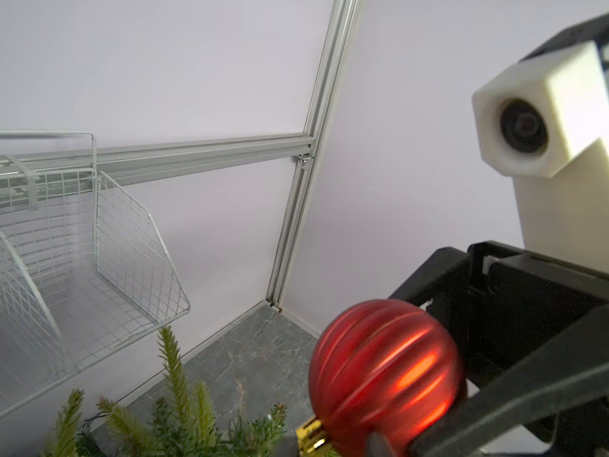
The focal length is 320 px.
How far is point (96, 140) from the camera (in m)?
0.34
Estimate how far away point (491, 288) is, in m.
0.15
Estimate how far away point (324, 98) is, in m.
0.64
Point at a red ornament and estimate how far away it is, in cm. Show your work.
Pixel: (385, 374)
Opposite edges: (309, 368), (453, 400)
Size in the image = sqrt((453 - 309)^2 + (400 - 368)^2) = 148 px
True size: about 4.6 cm
Depth = focal length * true size / size in the image = 320 * 4.6 / 148 = 9.9 cm
